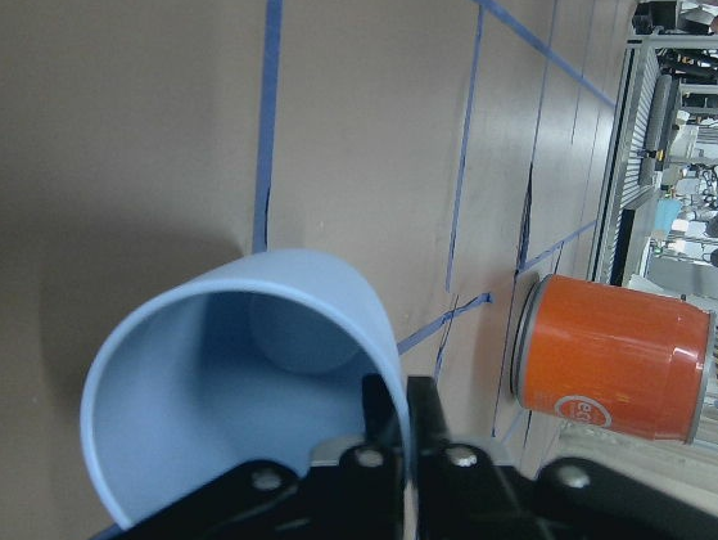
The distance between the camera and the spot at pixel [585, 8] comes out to 75.3 cm.
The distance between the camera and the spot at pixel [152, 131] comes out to 18.6 cm.
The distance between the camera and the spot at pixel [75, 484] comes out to 18.6 cm.
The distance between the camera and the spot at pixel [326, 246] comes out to 29.3 cm.
